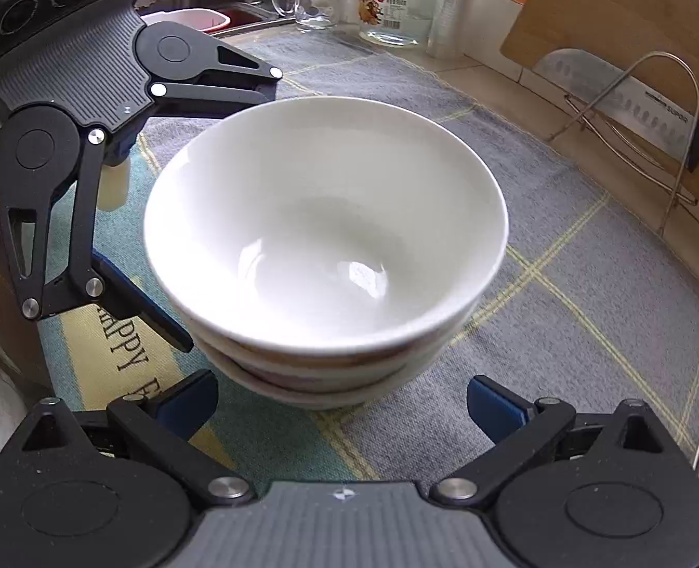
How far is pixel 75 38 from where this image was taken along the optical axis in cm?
11.2

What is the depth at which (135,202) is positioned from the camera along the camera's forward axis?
0.734 ft

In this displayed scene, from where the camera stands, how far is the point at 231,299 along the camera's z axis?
12.7 centimetres

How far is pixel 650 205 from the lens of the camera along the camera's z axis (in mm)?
294

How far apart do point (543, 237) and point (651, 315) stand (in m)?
0.100

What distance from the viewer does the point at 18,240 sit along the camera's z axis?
102 mm

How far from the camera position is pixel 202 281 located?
118 millimetres

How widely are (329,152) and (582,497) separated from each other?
0.458 feet

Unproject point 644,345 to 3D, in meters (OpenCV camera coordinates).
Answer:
(0.191, 0.039, 0.195)

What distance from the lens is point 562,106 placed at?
15.45 inches

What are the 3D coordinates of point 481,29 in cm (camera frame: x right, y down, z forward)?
(17.9, -34.2, 41.6)

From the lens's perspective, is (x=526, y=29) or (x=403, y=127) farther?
(x=526, y=29)

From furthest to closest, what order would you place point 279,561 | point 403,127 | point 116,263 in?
point 116,263
point 403,127
point 279,561

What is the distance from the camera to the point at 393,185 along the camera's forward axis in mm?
145

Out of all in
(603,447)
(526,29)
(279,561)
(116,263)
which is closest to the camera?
(279,561)

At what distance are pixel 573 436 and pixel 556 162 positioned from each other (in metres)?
0.300

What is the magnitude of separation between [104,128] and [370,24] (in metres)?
0.430

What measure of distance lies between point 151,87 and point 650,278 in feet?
1.131

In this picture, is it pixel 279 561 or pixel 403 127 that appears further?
pixel 403 127

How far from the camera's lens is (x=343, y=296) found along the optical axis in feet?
0.486

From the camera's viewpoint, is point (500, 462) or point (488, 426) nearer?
point (500, 462)

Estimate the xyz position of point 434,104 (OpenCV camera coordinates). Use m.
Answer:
(0.081, -0.171, 0.334)

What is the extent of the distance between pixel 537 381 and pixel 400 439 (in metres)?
0.078
